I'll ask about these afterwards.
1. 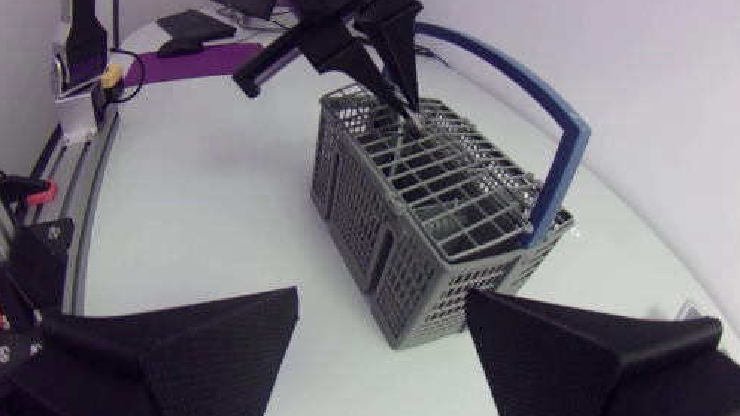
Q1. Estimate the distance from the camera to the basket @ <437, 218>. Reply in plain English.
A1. The distance between the lens and the basket @ <437, 218> is 20.7 cm.

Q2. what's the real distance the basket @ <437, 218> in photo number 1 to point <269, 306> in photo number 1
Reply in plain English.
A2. As the crow flies, the basket @ <437, 218> in photo number 1 to point <269, 306> in photo number 1 is 14.1 cm.

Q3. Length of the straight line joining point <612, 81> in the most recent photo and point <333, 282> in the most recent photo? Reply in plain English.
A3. Between point <612, 81> in the most recent photo and point <333, 282> in the most recent photo, the distance is 69.5 cm.

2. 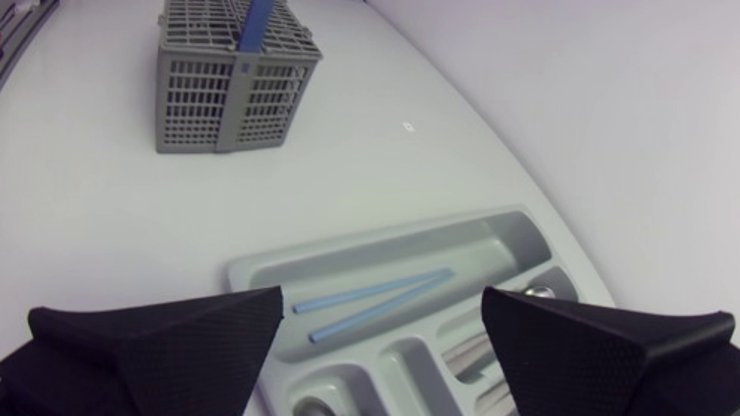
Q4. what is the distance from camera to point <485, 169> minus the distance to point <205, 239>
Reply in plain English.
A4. Point <485, 169> is farther from the camera than point <205, 239> by 29.1 cm.

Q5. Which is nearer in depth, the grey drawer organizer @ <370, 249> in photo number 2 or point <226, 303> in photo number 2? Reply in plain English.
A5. Looking at the grey drawer organizer @ <370, 249> in photo number 2 and point <226, 303> in photo number 2, the camera sits closer to point <226, 303> in photo number 2.

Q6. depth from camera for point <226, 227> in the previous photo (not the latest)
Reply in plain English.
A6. The scene depth at point <226, 227> in the previous photo (not the latest) is 32.6 cm.

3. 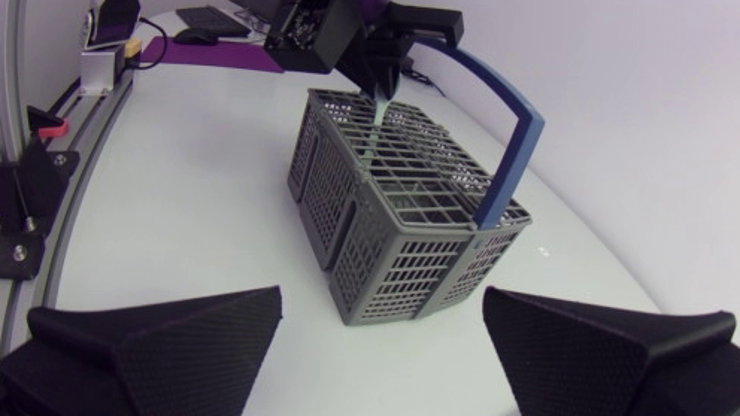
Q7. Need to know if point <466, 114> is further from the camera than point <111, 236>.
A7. Yes

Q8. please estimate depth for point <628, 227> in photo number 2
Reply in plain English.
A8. The camera sees point <628, 227> in photo number 2 at a depth of 48.7 cm.

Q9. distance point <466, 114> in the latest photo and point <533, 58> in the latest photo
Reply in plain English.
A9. The actual distance between point <466, 114> in the latest photo and point <533, 58> in the latest photo is close to 28.8 cm.

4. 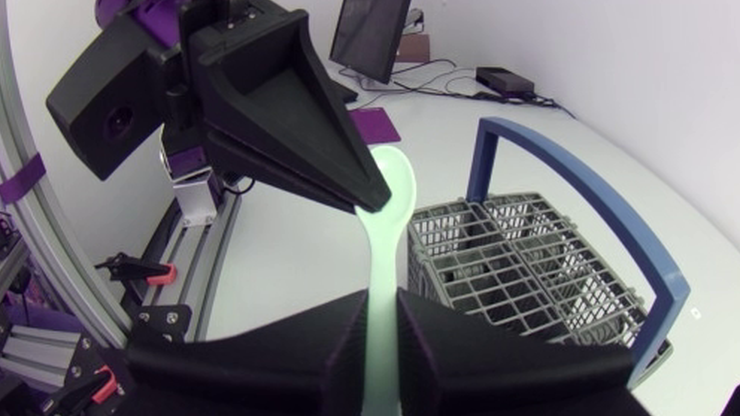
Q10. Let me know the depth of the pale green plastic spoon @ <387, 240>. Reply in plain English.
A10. The pale green plastic spoon @ <387, 240> has a depth from the camera of 11.7 cm.

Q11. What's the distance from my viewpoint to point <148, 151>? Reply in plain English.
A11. The camera is separated from point <148, 151> by 171.9 cm.

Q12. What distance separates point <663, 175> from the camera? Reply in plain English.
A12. The z-distance from the camera to point <663, 175> is 55.7 cm.

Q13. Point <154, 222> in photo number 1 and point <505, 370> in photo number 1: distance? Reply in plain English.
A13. The vector from point <154, 222> in photo number 1 to point <505, 370> in photo number 1 has a length of 35.1 cm.

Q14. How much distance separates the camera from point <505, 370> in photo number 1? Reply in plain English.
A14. The z-distance from the camera to point <505, 370> in photo number 1 is 7.7 cm.

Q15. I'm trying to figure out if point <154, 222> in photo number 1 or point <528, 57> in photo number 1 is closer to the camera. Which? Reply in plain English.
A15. Weighing point <154, 222> in photo number 1 against point <528, 57> in photo number 1 for camera distance, the nearer is point <154, 222> in photo number 1.

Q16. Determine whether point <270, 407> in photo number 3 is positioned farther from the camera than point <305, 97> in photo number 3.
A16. No

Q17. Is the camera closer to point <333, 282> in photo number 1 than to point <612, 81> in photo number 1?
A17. Yes

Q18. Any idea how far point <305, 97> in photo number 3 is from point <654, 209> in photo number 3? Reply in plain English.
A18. Measured in 3D, the distance from point <305, 97> in photo number 3 to point <654, 209> in photo number 3 is 76.4 cm.

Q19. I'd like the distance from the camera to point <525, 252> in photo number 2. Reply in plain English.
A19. In camera coordinates, point <525, 252> in photo number 2 has a depth of 39.2 cm.

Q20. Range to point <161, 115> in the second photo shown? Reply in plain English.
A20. The range from the camera to point <161, 115> in the second photo shown is 24.8 cm.

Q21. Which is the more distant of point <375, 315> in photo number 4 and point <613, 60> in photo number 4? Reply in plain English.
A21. Between point <613, 60> in photo number 4 and point <375, 315> in photo number 4, the one that lies farther from the camera is point <613, 60> in photo number 4.

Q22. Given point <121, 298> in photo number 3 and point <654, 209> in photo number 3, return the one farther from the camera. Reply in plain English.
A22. Out of point <121, 298> in photo number 3 and point <654, 209> in photo number 3, the one further from the camera is point <654, 209> in photo number 3.

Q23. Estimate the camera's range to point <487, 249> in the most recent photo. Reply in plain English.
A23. The depth of point <487, 249> in the most recent photo is 26.2 cm.

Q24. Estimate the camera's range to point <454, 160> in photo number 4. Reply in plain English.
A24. The distance from the camera to point <454, 160> in photo number 4 is 64.9 cm.

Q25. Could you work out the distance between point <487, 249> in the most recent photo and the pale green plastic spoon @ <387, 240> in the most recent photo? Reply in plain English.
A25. The pale green plastic spoon @ <387, 240> in the most recent photo lies at a distance from point <487, 249> in the most recent photo of about 17.1 cm.

